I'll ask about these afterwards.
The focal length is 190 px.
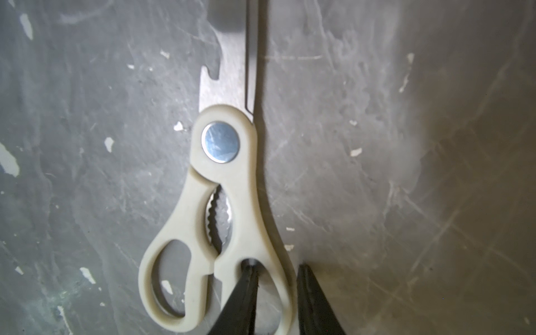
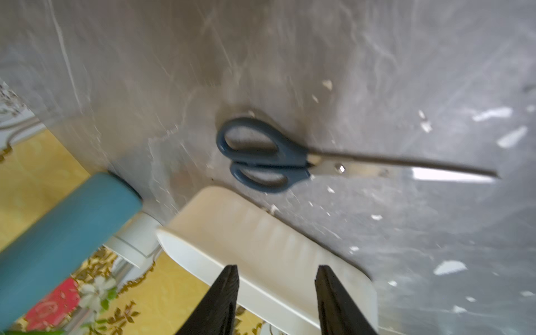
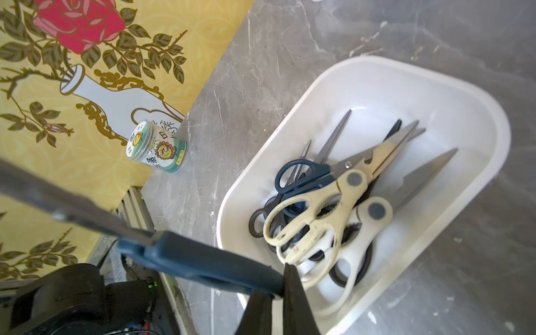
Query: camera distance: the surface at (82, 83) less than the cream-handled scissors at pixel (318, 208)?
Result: No.
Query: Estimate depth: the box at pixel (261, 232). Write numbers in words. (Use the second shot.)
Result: Eighteen centimetres.
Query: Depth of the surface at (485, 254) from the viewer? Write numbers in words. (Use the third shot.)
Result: Fifteen centimetres.
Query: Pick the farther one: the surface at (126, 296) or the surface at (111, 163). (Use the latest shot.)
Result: The surface at (111, 163).
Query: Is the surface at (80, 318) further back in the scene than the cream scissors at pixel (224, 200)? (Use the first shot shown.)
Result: Yes.
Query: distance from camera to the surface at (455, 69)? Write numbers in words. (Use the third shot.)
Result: Twenty centimetres.
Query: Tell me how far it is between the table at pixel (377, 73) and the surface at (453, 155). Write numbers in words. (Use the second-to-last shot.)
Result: Six centimetres.
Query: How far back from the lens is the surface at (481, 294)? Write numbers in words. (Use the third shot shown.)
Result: Fourteen centimetres.
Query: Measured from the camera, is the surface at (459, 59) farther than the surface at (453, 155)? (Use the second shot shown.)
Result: No.
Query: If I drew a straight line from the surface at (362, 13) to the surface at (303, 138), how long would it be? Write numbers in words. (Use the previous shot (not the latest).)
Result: Seven centimetres.
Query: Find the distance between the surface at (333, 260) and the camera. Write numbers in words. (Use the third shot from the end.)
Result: Nine centimetres.
